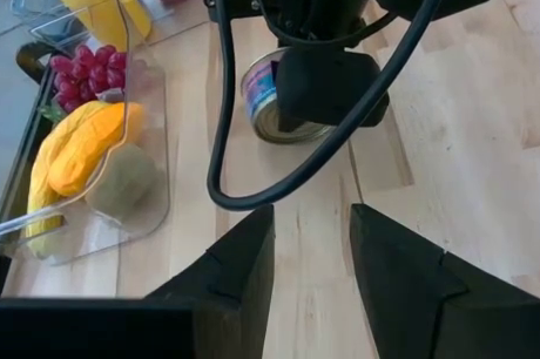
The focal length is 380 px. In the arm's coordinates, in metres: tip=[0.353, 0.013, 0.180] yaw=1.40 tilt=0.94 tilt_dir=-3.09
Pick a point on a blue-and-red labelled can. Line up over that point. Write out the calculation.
Blue-and-red labelled can: pixel (258, 85)
Where the gripper would land: (373, 317)
Offset right in the picture ≈ -0.064 m
Offset up in the picture ≈ 0.167 m
Picture right, in the arm's axes = (cos(yaw), sin(yaw)) = (cos(1.40), sin(1.40)) = (0.170, 0.985)
Picture up, in the arm's axes = (-sin(yaw), cos(yaw)) = (-0.985, 0.170)
Move = offset right × picture right + offset up × picture up = -0.064 × (0.170, 0.985) + 0.167 × (-0.985, 0.170) = (-0.175, -0.035) m
Target = tip + move = (0.353, 0.013) + (-0.175, -0.035) = (0.178, -0.022) m
Length of the move = √((-0.175)² + (-0.035)²) = 0.178 m
Lined up to begin with (within 0.02 m)? 0.178 ≥ 0.02, so no
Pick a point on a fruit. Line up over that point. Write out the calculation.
Fruit: pixel (60, 63)
Where the gripper would land: (373, 317)
Offset right in the picture ≈ -0.304 m
Offset up in the picture ≈ 0.263 m
Picture right, in the arm's axes = (cos(yaw), sin(yaw)) = (cos(1.40), sin(1.40)) = (0.170, 0.985)
Picture up, in the arm's axes = (-sin(yaw), cos(yaw)) = (-0.985, 0.170)
Move = offset right × picture right + offset up × picture up = -0.304 × (0.170, 0.985) + 0.263 × (-0.985, 0.170) = (-0.311, -0.255) m
Target = tip + move = (0.353, 0.013) + (-0.311, -0.255) = (0.042, -0.242) m
Length of the move = √((-0.311)² + (-0.255)²) = 0.402 m
Lined up to begin with (within 0.02 m)? 0.402 ≥ 0.02, so no
